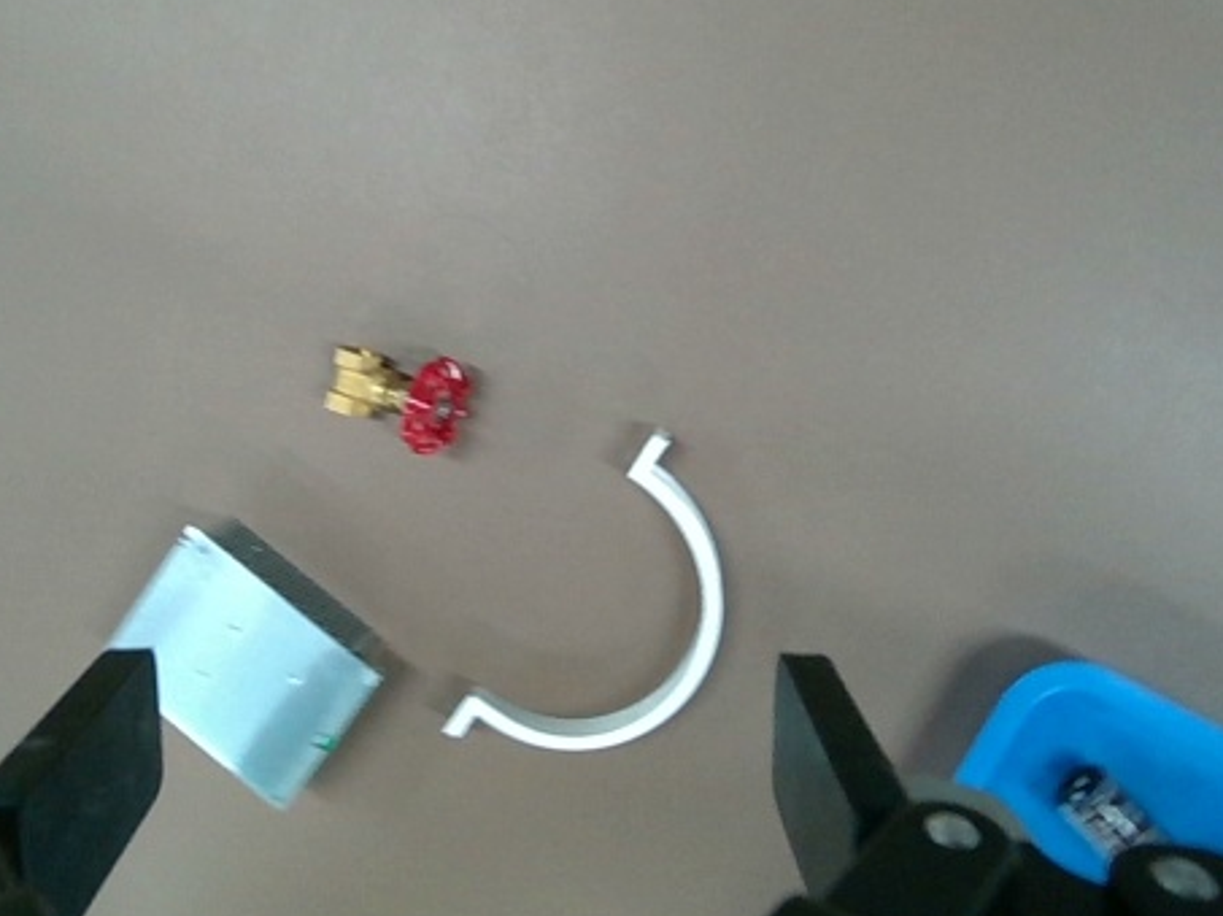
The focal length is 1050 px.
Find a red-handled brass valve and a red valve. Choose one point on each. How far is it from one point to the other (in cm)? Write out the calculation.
Red-handled brass valve: pixel (371, 390), depth ≈ 55.4 cm
Red valve: pixel (436, 403), depth ≈ 53.2 cm
Difference in the image plane ≈ 3.7 cm
Depth difference = 55.4 − 53.2 = 2.2 cm
Distance = √(difference in the image plane² + depth difference²) = √(3.7² + 2.2²) = 4.3 cm
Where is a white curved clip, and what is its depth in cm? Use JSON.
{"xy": [533, 728], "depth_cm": 55.4}
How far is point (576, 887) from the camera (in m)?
0.574
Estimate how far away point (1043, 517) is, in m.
0.524
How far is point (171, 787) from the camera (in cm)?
61.2
